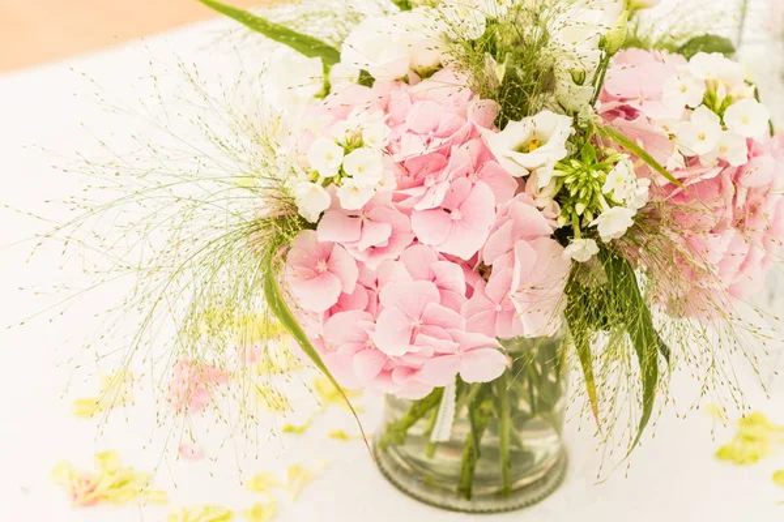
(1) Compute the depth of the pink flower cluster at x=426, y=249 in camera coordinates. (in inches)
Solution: 26.7 in
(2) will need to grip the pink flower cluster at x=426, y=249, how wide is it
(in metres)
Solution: 0.160 m
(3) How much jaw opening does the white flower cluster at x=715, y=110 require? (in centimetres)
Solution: 5.9 cm
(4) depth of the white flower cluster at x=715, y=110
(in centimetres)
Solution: 69.7 cm
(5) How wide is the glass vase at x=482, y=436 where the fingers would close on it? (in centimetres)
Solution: 11.3 cm
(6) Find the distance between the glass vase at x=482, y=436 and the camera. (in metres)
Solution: 0.787 m
